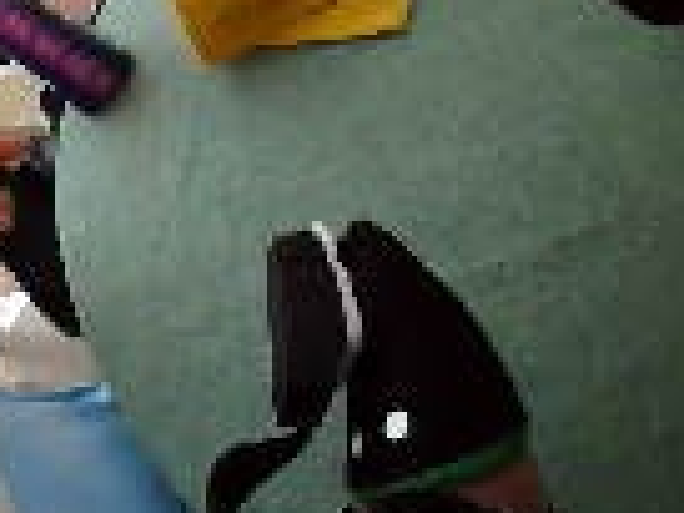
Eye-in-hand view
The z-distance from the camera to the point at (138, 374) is 215 millimetres.
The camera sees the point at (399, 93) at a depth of 211 millimetres.
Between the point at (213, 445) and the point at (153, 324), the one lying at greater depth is the point at (153, 324).
